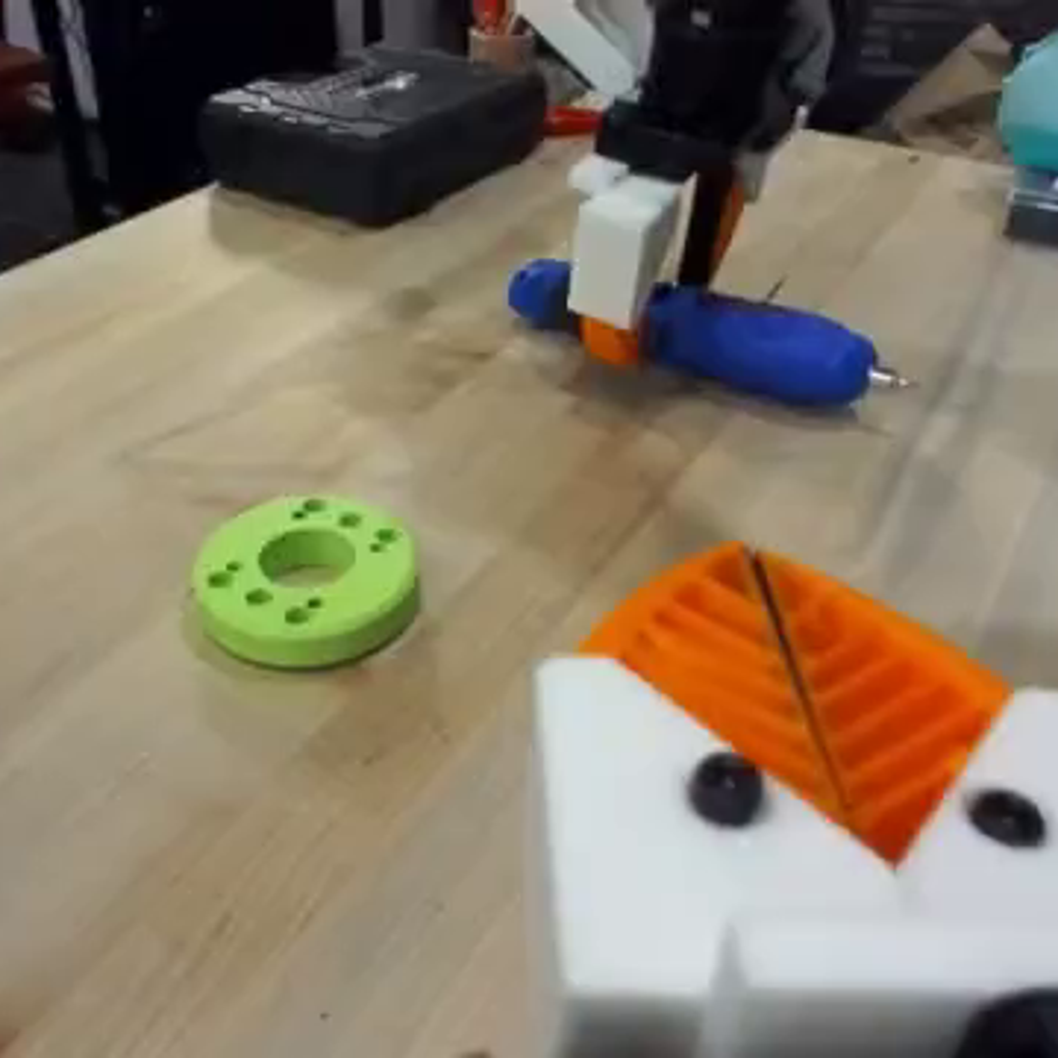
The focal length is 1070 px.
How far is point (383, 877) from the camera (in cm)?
33.2
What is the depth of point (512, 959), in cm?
31.1
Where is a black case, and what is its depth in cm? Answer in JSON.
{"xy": [351, 145], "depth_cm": 71.0}
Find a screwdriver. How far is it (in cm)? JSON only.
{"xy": [774, 351], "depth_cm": 53.9}
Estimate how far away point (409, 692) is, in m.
0.40
